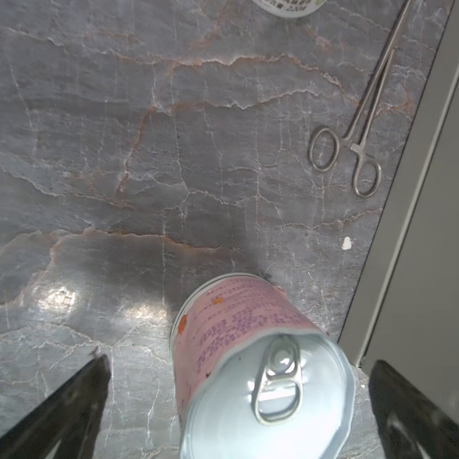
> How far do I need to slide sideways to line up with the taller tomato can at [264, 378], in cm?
Just about 1.1 cm right.
